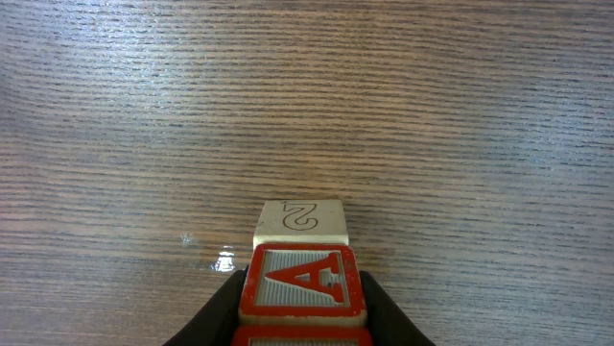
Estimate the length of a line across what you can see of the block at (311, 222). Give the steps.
Physical size ≈ 3.0 cm
Endpoints: (257, 224), (345, 221)
Apparent size = √((345 − 257)² + (224 − 221)²) = 88 px
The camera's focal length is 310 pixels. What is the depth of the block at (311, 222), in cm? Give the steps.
Depth = focal length × physical size ÷ apparent size = 310 × 3.0 ÷ 88 = 10.6 cm
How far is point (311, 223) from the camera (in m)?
0.106
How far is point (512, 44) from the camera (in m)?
0.105
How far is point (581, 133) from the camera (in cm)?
11.4
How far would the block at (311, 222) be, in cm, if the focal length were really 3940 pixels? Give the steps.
Depth = focal length × physical size ÷ apparent size = 3940 × 3.0 ÷ 88 = 134.3 cm
